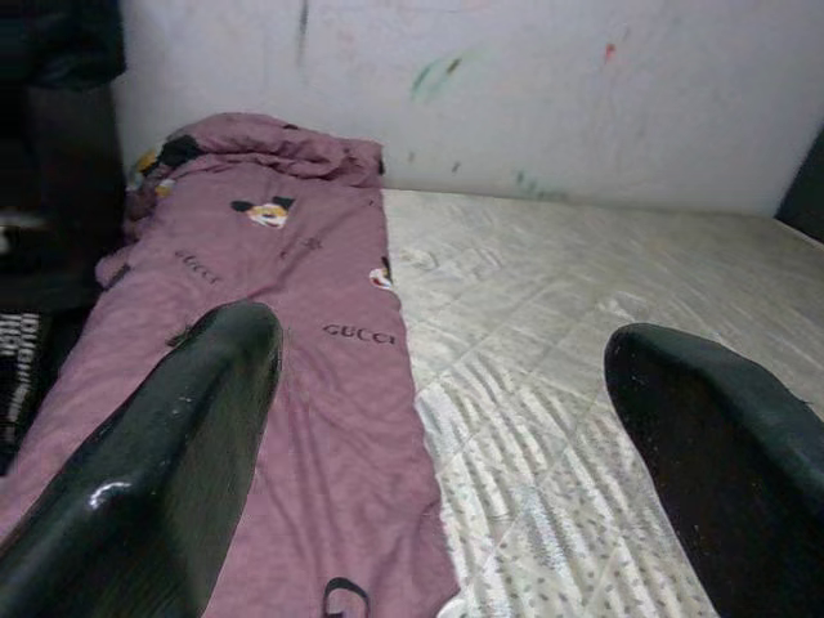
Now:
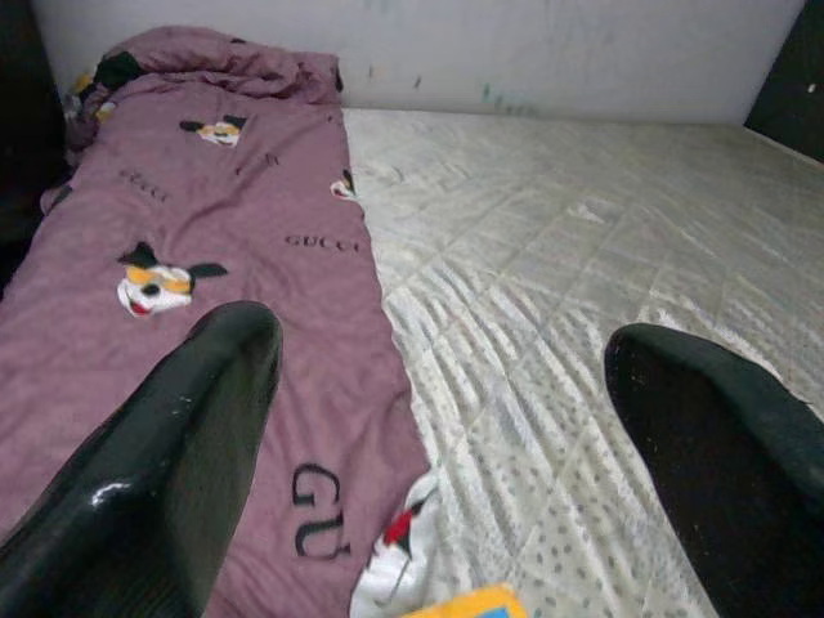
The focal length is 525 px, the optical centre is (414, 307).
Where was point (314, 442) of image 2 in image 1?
[346, 554]
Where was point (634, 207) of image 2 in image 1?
[664, 304]
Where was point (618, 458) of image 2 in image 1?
[649, 588]
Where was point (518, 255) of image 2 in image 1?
[549, 353]
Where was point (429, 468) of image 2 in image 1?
[458, 590]
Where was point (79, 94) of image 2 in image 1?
[142, 171]
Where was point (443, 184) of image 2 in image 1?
[477, 273]
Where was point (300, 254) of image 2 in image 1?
[338, 345]
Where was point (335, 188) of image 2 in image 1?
[373, 276]
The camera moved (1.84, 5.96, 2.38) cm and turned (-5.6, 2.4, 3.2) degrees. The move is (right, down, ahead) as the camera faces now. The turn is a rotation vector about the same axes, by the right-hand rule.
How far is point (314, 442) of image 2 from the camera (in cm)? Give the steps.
In image 1: (346, 554)
Lens distortion: small
Corrected for the turn = (346, 554) rotated by (5.6, -2.4, -3.2) degrees = (339, 499)
Shift in y = 499 - 442 = 57 px
Pixels from centre = 499 - 307 = 192 px
Depth = (focal length * move down - pixels from centre * move ahead) / shift = (525 * 5.96 - 192 * 2.38) / 57 = (3129 - 456.96) / 57 = 2672.04 / 57 = 46.9 cm
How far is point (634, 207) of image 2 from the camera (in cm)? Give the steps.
In image 1: (664, 304)
Lens distortion: small
Corrected for the turn = (664, 304) rotated by (5.6, -2.4, -3.2) degrees = (637, 240)
Shift in y = 240 - 207 = 33 px
Pixels from centre = 240 - 307 = -67 px
Depth = (focal length * move down - pixels from centre * move ahead) / shift = (525 * 5.96 - (-67) * 2.38) / 33 = (3129 - (-159.46)) / 33 = 3288.46 / 33 = 99.7 cm
